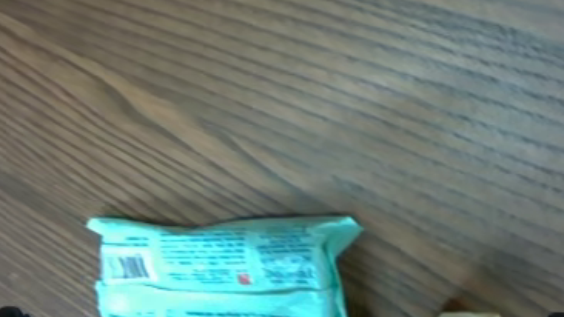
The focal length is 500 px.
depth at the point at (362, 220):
22.2 cm
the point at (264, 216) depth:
23.3 cm
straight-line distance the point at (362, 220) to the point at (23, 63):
19.1 cm
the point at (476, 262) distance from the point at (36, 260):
21.6 cm
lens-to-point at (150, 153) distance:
24.6 cm
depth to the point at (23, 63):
26.2 cm
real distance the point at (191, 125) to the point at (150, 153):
2.5 cm
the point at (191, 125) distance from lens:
24.1 cm
